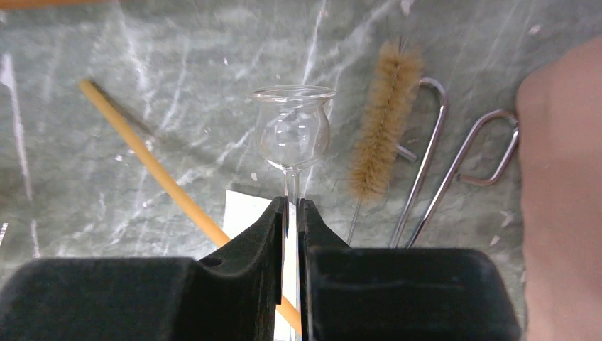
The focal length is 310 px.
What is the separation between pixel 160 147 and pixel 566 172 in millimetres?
224

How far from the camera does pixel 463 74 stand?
0.186 meters

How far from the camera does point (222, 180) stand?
20.4cm

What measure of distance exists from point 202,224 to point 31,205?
12.5 cm

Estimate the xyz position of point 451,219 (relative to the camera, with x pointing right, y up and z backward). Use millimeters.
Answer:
(93, -32, -197)

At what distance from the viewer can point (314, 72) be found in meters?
0.191

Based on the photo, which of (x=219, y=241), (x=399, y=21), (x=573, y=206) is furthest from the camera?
(x=219, y=241)

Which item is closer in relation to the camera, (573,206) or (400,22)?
(573,206)

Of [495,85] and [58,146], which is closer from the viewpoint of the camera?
[495,85]

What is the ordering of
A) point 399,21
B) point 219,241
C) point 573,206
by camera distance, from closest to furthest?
1. point 573,206
2. point 399,21
3. point 219,241

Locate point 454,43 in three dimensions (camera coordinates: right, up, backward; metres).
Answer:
(0.089, 0.075, -0.184)

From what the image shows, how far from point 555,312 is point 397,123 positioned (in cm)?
13.0

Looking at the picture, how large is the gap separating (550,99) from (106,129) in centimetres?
25.6

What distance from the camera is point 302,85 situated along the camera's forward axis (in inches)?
7.58

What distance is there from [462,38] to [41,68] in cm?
27.0

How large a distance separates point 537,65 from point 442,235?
0.117 m

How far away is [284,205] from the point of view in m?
0.144

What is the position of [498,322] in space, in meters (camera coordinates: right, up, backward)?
(0.020, -0.016, -0.031)

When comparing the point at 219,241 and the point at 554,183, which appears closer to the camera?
the point at 554,183

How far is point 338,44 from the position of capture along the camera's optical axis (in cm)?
18.8

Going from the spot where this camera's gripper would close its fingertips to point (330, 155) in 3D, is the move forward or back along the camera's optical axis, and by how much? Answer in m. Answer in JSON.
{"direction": "forward", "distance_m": 0.047}

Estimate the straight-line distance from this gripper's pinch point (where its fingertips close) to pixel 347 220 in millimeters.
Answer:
64

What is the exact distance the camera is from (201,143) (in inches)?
7.93

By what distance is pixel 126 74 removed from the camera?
19.9cm

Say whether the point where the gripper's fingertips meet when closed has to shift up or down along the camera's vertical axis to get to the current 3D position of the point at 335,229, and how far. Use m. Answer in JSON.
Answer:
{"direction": "down", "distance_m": 0.021}

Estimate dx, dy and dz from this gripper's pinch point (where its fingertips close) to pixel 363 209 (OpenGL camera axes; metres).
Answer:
(0.043, -0.007, -0.051)

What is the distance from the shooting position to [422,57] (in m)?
0.186
